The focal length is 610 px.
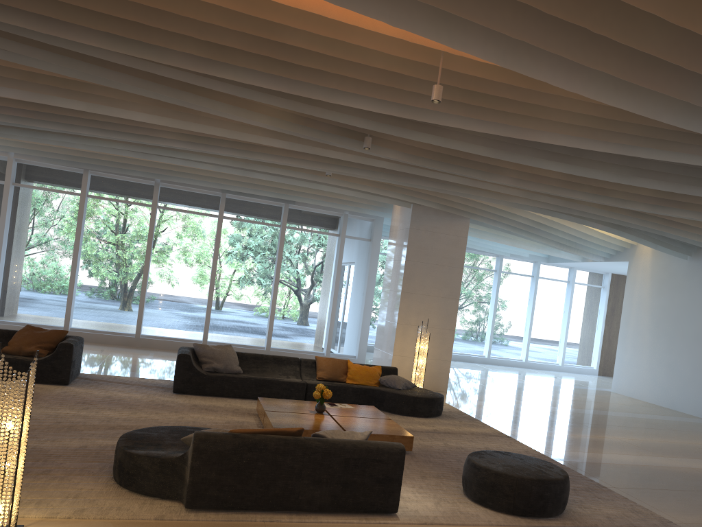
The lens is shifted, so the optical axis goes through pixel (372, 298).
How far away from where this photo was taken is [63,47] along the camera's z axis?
5165mm

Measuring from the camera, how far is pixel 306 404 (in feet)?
25.9

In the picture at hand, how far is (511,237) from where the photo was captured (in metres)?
15.8

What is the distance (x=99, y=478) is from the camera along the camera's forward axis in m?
4.88

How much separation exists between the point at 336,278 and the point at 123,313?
4.66m

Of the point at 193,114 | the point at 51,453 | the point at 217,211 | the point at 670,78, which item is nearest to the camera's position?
the point at 670,78

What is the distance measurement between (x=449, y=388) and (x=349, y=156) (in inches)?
245

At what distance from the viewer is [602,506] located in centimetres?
589

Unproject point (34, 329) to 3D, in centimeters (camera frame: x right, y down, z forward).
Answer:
(-478, 44, 861)

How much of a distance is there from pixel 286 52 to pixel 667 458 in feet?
24.4

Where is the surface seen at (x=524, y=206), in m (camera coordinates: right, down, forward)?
(2.57, -1.55, 10.26)

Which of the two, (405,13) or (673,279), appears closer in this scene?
(405,13)

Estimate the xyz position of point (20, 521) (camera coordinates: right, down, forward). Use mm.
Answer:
(-2292, 1456, 3969)

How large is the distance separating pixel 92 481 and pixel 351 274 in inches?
388

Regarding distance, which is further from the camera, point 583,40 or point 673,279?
point 673,279

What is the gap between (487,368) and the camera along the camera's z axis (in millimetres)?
18171

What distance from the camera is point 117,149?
10.1 metres

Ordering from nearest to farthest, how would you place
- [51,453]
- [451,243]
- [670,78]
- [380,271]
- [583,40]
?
[583,40] → [670,78] → [51,453] → [451,243] → [380,271]

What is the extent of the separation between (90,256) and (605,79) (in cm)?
1108

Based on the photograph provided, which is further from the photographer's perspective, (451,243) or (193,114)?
(451,243)

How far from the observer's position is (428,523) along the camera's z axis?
4866 millimetres

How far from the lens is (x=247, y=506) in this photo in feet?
14.9

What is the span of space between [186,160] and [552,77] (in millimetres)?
7300
